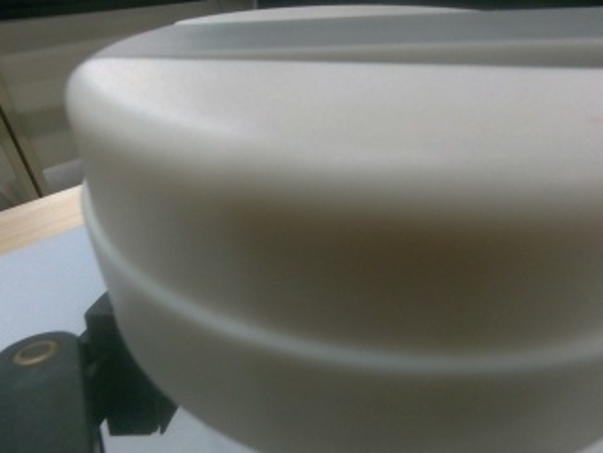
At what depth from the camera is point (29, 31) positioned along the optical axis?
1134 mm

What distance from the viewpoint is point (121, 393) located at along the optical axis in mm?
80

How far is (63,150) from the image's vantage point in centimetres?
130.1

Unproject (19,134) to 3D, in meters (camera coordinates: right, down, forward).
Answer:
(-0.801, -0.260, 1.200)

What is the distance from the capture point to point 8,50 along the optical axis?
111.8cm

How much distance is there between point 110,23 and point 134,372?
4.753ft

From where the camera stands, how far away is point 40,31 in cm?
115.2

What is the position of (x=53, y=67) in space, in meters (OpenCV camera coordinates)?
(-0.708, -0.456, 1.202)

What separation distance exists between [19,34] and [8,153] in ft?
1.059

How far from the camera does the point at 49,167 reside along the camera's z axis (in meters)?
1.292

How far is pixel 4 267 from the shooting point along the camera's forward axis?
0.251 metres

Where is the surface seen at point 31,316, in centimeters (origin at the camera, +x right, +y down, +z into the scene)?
(-14.0, 4.7, 21.9)

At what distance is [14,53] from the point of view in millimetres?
1128

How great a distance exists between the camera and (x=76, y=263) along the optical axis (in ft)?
0.828

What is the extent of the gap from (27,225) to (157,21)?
1243 millimetres
